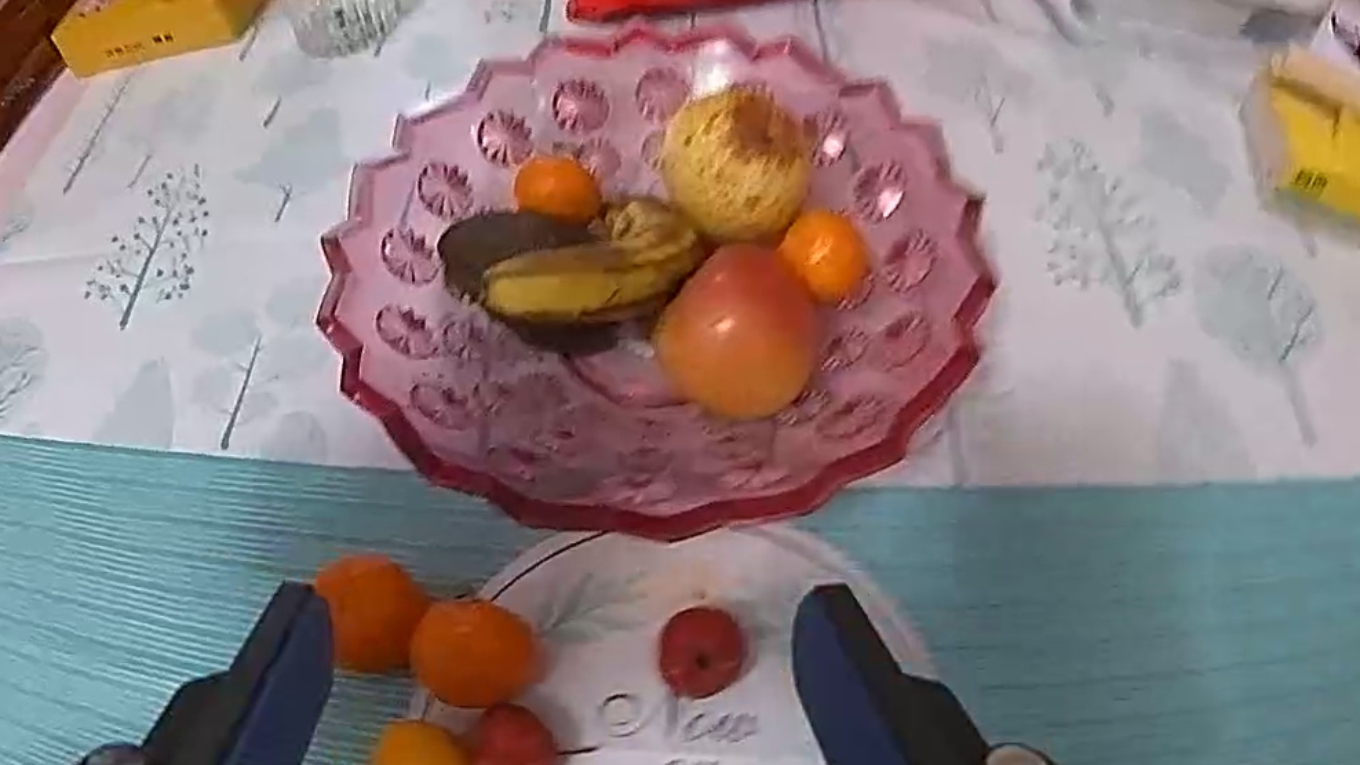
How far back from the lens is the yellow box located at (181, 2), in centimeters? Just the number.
56.4
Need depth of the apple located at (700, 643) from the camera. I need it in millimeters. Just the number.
279
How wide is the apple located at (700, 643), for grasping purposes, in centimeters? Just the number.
3.2
